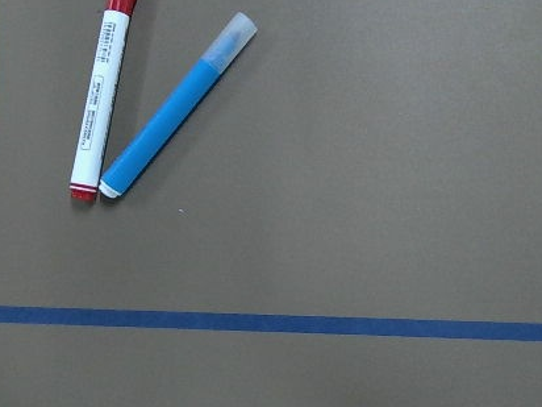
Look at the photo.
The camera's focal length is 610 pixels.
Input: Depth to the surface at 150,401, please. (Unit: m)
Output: Depth: 0.362 m.
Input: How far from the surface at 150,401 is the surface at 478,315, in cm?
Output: They're about 19.7 cm apart.
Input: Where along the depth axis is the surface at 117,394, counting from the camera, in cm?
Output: I'd estimate 36.4 cm.
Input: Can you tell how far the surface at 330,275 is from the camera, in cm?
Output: Roughly 35.5 cm.
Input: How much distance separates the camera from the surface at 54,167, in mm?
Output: Roughly 373 mm from the viewpoint.
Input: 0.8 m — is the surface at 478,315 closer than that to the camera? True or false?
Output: True.
